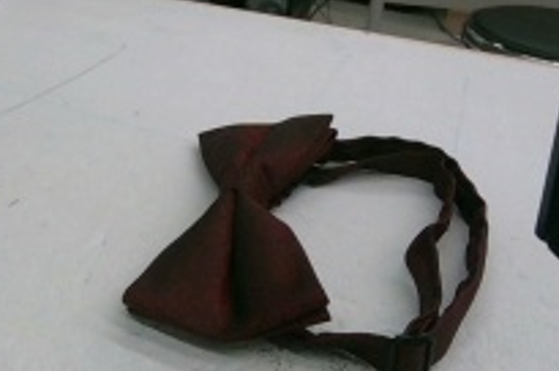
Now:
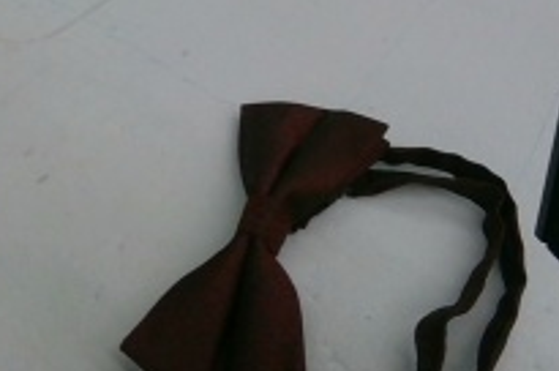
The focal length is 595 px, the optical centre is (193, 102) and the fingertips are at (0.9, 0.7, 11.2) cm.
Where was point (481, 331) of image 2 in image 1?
[462, 248]
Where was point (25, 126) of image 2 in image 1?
out of view
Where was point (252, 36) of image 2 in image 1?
[194, 98]
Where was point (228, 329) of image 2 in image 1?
[231, 262]
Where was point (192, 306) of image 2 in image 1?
[192, 251]
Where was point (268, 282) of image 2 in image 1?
[260, 217]
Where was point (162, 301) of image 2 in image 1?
[161, 255]
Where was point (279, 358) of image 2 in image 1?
[288, 265]
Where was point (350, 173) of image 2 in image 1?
[310, 148]
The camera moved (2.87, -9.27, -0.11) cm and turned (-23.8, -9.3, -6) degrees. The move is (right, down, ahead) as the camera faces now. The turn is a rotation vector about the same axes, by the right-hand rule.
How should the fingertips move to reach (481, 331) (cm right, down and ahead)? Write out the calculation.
Same point in image 1: (462, 248)
Lens distortion: small
With the camera's turn undone = (462, 248) rotated by (23.8, 9.3, 6) degrees = (575, 33)
Parallax in y = 33 - 331 = -298 px
Pixels from centre = 33 - 102 = -69 px
Depth = (focal length * move down - pixels from centre * move ahead) / parallax = (595 * (-9.27) - (-69) * (-0.11)) / (-298) = (-5515.65 - 7.59) / (-298) = -5523.24 / (-298) = 18.5 cm
Right of the camera = (x - centre x) * depth / focal length = (481 - 193) * 18.5 / 595 = 9.0 cm
Down from the camera = (y - centre y) * depth / focal length = (331 - 102) * 18.5 / 595 = 7.1 cm
Offset = (right, down, depth) - fingertips = (9.0, 7.1, 18.5) - (0.9, 0.7, 11.2) = (8.1, 6.4, 7.3) cm
If I closed now, would that point be between the fingertips? no
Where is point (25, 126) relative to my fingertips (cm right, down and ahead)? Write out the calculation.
Same point in image 1: out of view, so can't triangulate
Depth: about 24.6 cm
Right of the camera = (x - centre x) * depth / focal length = (25 - 193) * 24.6 / 595 = -6.9 cm
Down from the camera = (y - centre y) * depth / focal length = (126 - 102) * 24.6 / 595 = 1.0 cm
Offset = (right, down, depth) - fingertips = (-6.9, 1.0, 24.6) - (0.9, 0.7, 11.2) = (-7.8, 0.3, 13.4) cm
If I closed now, would that point be between the fingertips? no
